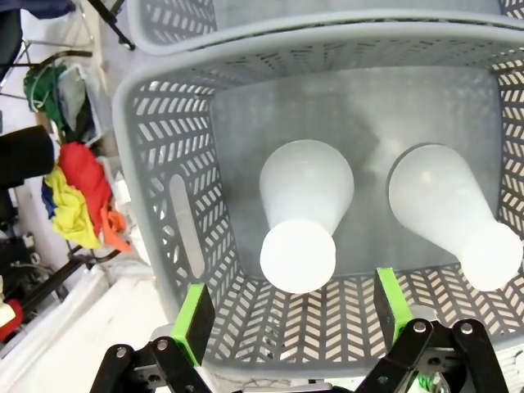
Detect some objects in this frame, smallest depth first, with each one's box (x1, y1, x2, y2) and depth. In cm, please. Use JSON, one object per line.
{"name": "white plastic bottle", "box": [260, 140, 354, 293], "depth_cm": 19.1}
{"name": "white plastic bottle", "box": [389, 144, 523, 291], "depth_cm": 19.3}
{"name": "gray plastic basket", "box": [114, 13, 524, 377], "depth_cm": 24.2}
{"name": "green cloth", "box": [24, 65, 66, 130], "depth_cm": 105.3}
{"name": "red cloth", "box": [58, 142, 111, 236], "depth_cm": 111.0}
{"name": "yellow cloth", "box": [44, 166, 102, 249], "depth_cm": 112.0}
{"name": "orange cloth", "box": [101, 204, 133, 253], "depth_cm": 118.3}

